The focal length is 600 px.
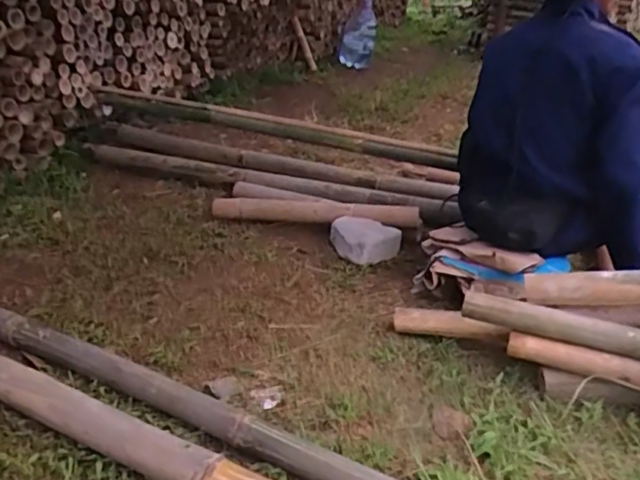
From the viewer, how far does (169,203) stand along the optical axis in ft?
7.249

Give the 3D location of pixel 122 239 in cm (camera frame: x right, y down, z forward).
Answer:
(-62.7, -0.1, 189.0)

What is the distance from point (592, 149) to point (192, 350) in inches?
39.95

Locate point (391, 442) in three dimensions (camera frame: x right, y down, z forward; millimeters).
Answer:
(134, 382, 1125)

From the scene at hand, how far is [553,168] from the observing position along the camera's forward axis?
54.23 inches

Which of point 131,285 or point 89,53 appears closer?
point 131,285

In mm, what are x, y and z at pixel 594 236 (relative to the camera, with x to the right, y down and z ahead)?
(650, -8, 1409)

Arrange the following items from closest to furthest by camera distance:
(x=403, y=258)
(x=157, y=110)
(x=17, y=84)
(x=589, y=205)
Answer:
1. (x=589, y=205)
2. (x=403, y=258)
3. (x=17, y=84)
4. (x=157, y=110)

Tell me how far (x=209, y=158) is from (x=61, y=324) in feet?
4.411

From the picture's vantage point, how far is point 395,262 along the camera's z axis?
6.048 feet

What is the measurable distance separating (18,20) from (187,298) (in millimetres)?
1503

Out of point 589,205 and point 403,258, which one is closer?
point 589,205

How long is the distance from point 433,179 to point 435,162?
225 mm

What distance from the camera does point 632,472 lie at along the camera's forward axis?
108.2 cm

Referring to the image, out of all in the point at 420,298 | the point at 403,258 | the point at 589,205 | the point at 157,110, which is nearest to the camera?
the point at 589,205

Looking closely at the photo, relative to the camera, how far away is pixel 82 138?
267.0 centimetres

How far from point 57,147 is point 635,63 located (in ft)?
7.104

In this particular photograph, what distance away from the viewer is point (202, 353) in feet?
4.486

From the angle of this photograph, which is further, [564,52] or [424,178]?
[424,178]

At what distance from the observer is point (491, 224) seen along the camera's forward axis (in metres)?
1.476

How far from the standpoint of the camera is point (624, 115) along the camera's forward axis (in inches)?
51.03

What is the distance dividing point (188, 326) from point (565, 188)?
3.081 ft

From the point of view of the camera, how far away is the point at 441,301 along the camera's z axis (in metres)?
1.606
